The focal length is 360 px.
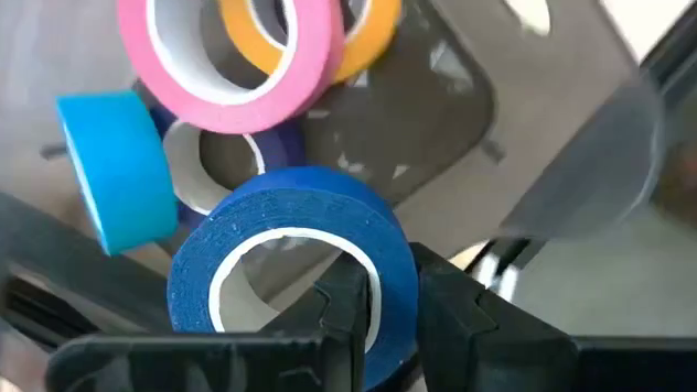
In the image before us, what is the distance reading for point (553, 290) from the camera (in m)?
0.18

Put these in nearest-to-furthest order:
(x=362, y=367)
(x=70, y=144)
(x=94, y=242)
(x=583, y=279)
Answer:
1. (x=362, y=367)
2. (x=70, y=144)
3. (x=583, y=279)
4. (x=94, y=242)

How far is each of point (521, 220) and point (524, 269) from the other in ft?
0.09

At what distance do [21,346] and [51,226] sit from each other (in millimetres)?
97

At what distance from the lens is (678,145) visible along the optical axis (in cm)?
15.0

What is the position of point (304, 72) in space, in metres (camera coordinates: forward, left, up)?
(0.103, 0.012, 0.036)

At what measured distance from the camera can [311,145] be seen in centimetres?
16.7

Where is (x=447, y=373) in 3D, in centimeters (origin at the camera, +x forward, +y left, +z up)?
(6.6, -1.9, -3.3)

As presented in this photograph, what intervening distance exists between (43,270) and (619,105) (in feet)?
1.01

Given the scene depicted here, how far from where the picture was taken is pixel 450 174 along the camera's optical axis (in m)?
0.17

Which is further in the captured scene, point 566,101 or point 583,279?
point 583,279

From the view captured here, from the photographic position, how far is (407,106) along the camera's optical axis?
0.16 meters

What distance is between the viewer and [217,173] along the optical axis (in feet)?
0.58

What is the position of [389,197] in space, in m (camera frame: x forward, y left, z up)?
(0.172, -0.020, -0.001)

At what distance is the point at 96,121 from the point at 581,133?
19.1cm

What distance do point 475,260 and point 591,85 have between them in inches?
3.63

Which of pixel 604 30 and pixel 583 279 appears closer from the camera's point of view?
pixel 604 30

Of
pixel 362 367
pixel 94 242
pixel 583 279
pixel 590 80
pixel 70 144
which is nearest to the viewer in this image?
pixel 362 367

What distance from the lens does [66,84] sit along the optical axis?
17.1cm

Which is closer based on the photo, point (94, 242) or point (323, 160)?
point (323, 160)

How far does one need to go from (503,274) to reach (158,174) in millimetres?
164

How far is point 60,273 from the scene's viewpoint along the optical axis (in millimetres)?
205

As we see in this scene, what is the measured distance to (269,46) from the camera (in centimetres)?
11.9
